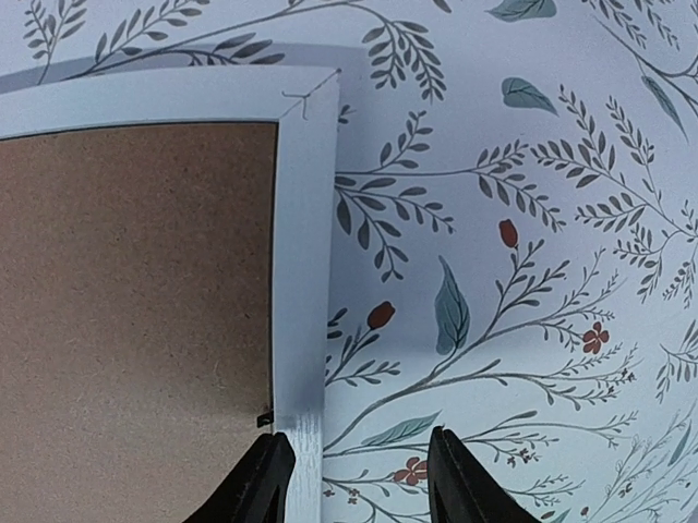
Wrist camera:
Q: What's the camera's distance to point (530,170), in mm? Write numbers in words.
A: One hundred fourteen millimetres
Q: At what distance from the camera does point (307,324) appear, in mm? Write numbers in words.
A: One hundred millimetres
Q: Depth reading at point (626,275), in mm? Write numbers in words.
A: One hundred twenty-five millimetres
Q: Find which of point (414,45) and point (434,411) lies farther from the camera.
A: Point (434,411)
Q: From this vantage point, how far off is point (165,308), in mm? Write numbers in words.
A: Ninety-eight millimetres
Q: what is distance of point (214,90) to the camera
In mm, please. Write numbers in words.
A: Eighty-seven millimetres
